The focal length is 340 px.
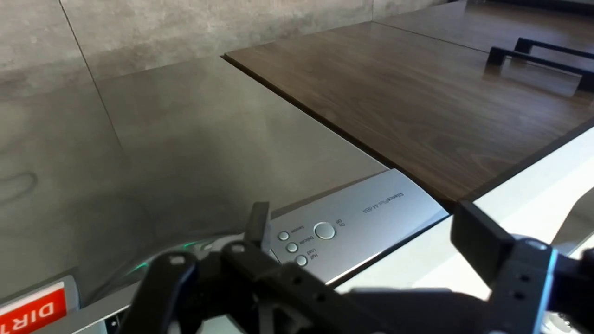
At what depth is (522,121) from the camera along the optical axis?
0.54 m

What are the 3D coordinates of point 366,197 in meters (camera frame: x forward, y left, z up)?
(0.399, -0.079, -0.033)

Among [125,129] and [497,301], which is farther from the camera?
[125,129]

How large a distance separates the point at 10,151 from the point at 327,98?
523 millimetres

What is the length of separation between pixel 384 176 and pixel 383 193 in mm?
35

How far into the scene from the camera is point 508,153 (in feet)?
1.54

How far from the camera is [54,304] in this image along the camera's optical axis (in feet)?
1.02

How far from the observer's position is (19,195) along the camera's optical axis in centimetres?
44.3

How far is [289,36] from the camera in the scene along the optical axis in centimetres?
100.1

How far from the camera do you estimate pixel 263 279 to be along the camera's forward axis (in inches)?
3.62

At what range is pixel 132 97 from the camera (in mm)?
682

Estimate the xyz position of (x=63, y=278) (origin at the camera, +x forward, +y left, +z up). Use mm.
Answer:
(331, 229, -106)

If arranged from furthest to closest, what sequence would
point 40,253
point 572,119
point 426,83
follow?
point 426,83 → point 572,119 → point 40,253

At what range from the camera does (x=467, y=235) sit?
14.7 cm

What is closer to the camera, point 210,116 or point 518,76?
point 210,116

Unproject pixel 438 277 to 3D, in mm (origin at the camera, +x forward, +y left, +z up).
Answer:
(334, -137, -106)

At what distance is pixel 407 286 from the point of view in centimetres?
31.1

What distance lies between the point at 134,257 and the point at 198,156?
18.5cm

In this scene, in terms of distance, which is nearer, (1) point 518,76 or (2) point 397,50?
(1) point 518,76

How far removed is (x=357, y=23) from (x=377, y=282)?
37.69 inches

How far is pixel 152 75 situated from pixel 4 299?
57.4 centimetres

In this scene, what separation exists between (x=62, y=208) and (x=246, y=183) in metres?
0.22

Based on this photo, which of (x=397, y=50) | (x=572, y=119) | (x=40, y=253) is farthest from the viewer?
(x=397, y=50)
